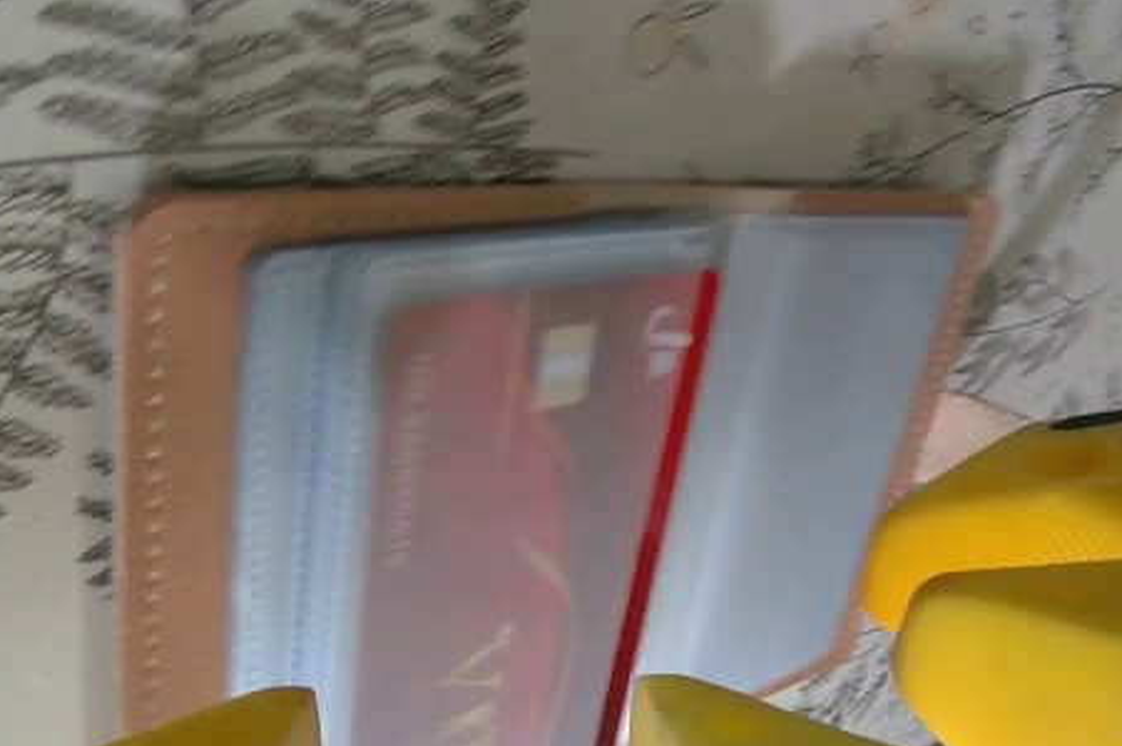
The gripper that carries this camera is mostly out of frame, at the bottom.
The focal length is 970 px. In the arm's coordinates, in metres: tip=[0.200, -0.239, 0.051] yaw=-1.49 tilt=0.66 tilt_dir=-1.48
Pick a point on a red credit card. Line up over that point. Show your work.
Red credit card: at (513, 523)
Going straight down, the gripper lands at: (336, 595)
Error right in the image ≈ 0.025 m
Error up in the image ≈ 0.001 m
Image right, in the arm's axes = (cos(yaw), sin(yaw)) = (cos(-1.49), sin(-1.49)) = (0.081, -0.997)
Image up, in the arm's axes = (-sin(yaw), cos(yaw)) = (0.997, 0.081)
Move = error right · image right + error up · image up = 0.025 · (0.081, -0.997) + 0.001 · (0.997, 0.081) = (0.003, -0.025) m
Goal = tip + move = (0.200, -0.239) + (0.003, -0.025) = (0.203, -0.264) m
Distance to move = √(0.003² + (-0.025)²) = 0.025 m
Lined up before moving (within 0.02 m)? 0.025 ≥ 0.02, so no
